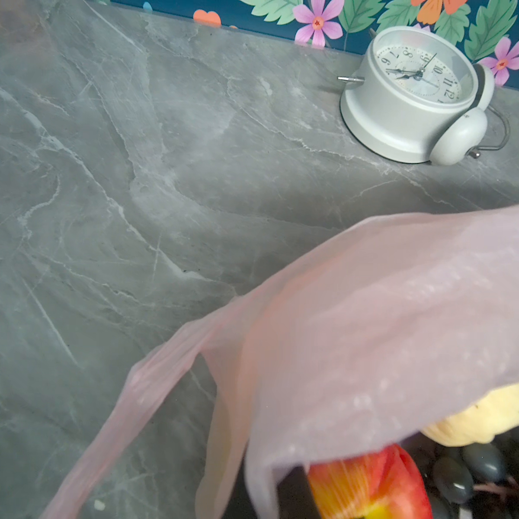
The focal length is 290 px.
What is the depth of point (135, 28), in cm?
29.9
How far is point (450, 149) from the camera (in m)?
0.247
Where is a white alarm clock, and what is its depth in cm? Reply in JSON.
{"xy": [415, 96], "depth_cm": 23.6}
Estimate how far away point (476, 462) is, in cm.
14.8
